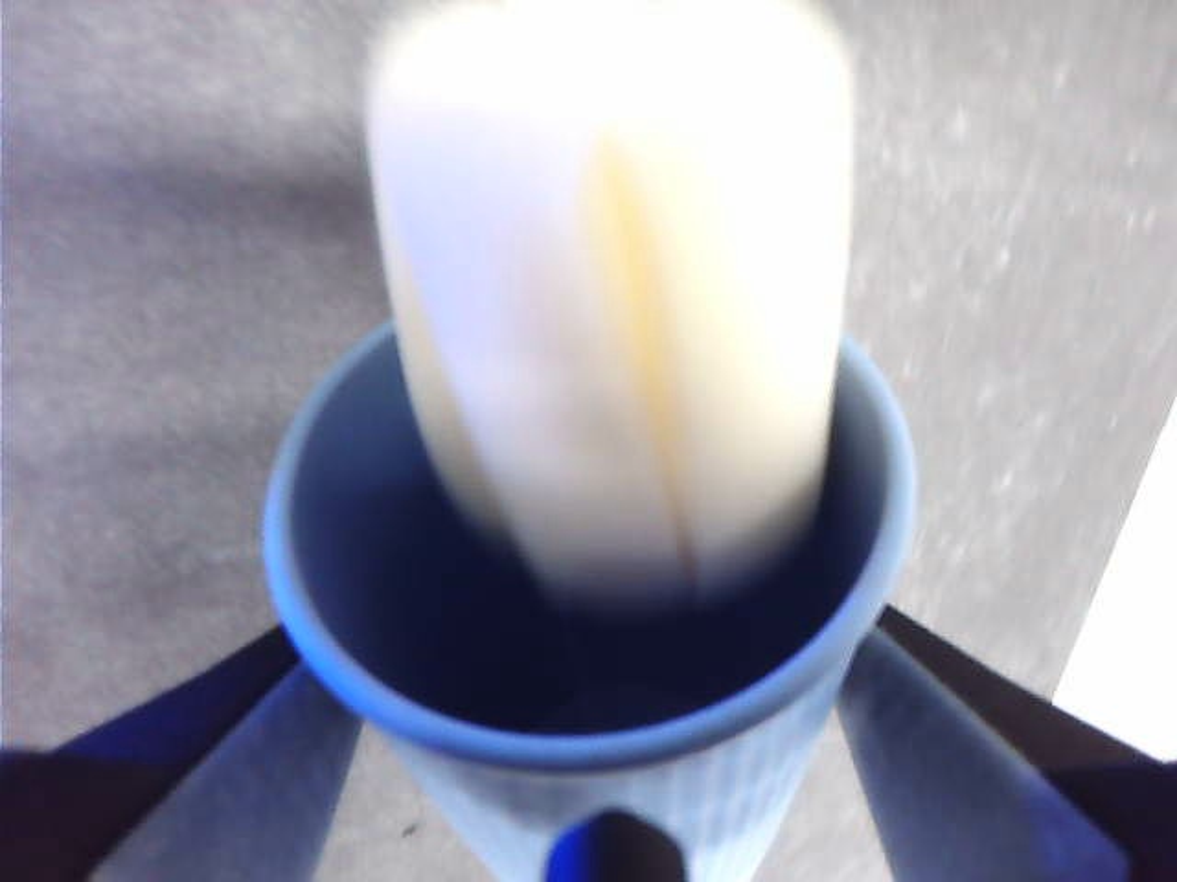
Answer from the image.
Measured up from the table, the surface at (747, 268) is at 84mm.
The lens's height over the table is 165mm.
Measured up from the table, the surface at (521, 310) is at 72mm.
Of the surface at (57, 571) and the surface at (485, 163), the surface at (57, 571) is lower.
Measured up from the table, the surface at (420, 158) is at 48mm.
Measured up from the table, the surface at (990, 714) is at 145mm.
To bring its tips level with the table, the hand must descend 84mm.
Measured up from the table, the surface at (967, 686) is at 141mm.
